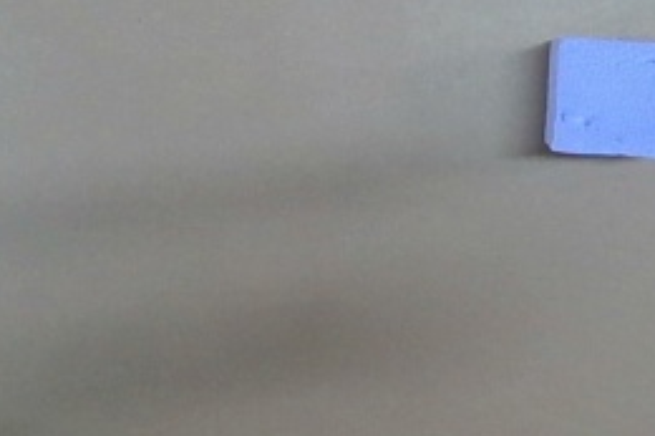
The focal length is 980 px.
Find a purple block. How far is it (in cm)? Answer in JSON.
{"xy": [613, 86], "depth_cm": 49.3}
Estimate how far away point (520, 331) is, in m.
0.570
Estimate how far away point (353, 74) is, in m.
0.560
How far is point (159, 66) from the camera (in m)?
0.564
